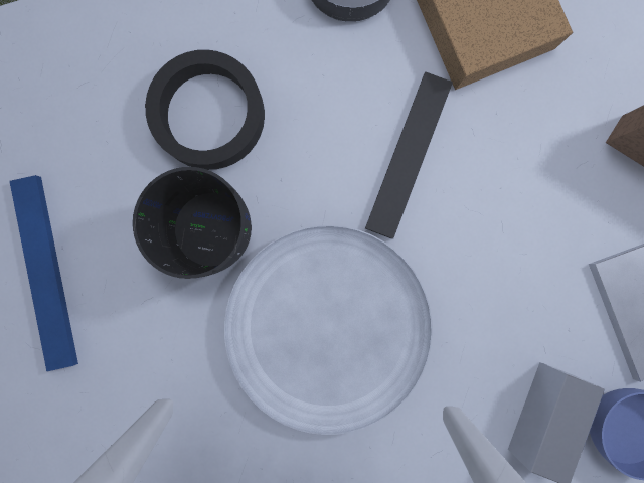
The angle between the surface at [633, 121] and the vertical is 0 deg.
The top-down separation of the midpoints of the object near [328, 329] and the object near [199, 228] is 13 centimeters.
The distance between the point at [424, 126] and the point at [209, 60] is 20 centimeters.
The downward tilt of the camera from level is 88 deg.
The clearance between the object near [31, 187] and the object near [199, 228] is 11 centimeters.
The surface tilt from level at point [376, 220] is 0 deg.
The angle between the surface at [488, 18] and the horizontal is 0 deg.
